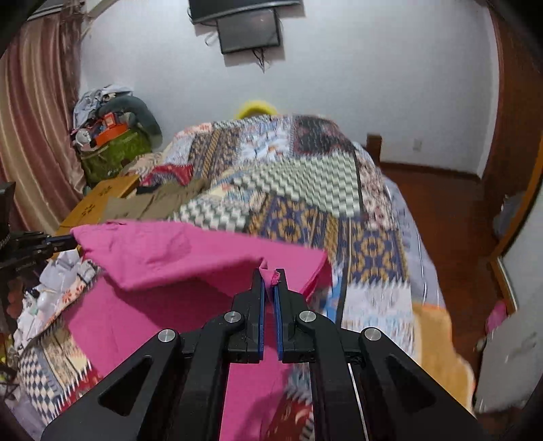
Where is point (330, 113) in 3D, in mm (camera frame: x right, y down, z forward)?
(459, -784, 1285)

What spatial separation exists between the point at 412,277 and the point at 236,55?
1.540 meters

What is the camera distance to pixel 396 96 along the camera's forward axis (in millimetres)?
1069

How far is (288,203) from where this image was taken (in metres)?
0.391

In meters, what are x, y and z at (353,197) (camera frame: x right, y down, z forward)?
(0.179, -0.055, 0.400)

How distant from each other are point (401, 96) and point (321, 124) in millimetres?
1101

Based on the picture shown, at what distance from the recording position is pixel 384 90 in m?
1.067

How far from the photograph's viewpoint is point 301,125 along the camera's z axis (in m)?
0.611

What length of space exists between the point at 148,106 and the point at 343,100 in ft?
5.096

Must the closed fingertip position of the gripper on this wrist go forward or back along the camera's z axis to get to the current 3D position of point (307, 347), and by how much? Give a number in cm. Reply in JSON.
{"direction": "back", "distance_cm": 6.3}

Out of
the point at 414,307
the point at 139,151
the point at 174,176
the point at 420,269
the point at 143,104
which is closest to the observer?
the point at 414,307

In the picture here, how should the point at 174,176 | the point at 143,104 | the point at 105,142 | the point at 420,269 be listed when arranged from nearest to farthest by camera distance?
the point at 420,269
the point at 174,176
the point at 105,142
the point at 143,104

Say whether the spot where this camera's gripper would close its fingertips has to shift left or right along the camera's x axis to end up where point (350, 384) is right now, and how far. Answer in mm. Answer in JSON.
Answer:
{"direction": "right", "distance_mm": 23}

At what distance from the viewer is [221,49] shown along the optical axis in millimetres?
994

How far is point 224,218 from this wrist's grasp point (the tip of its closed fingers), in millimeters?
243

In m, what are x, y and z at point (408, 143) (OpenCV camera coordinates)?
(1.134, -0.642, 1.285)

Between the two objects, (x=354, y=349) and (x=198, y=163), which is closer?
(x=354, y=349)

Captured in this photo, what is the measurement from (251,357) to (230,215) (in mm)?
307

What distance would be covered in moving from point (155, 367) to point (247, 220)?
31.1 cm

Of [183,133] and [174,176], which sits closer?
[174,176]

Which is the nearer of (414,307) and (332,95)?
(414,307)

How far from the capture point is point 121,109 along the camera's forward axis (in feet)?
3.916

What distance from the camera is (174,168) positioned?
0.671m

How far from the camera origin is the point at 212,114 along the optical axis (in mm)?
1406

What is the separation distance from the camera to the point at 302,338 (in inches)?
2.78

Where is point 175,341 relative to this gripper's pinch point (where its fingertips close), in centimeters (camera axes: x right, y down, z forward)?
(-3.3, 0.5, -6.7)

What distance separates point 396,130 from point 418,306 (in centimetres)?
152.7
